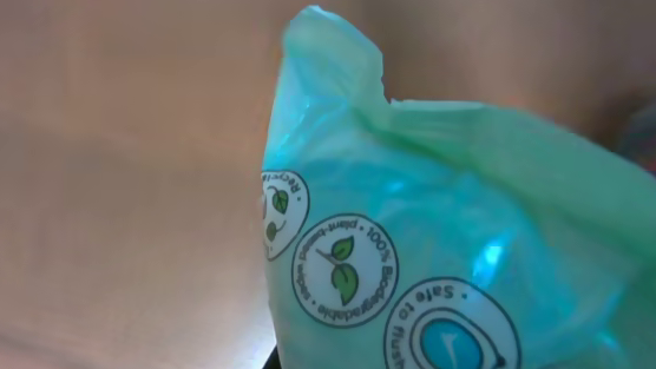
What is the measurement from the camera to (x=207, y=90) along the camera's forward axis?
1.201ft

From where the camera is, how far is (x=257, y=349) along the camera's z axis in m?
0.326

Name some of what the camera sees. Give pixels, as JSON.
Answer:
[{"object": "pale green wipes pack", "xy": [458, 254]}]

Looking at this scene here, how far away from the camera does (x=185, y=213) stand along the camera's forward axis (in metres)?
0.347

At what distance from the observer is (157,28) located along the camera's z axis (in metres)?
0.377

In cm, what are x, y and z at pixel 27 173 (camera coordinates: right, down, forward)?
(-27.9, -1.0, 35.5)

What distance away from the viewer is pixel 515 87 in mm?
362

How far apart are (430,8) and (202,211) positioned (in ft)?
0.956

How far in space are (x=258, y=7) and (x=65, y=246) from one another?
0.288m

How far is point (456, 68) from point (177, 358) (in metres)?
0.365

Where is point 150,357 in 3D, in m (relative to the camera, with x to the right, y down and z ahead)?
(-0.154, 0.150, 0.326)

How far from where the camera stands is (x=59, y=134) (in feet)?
1.183

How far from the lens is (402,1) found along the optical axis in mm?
378

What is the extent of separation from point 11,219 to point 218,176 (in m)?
0.194

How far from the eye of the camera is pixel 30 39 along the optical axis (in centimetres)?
37.8
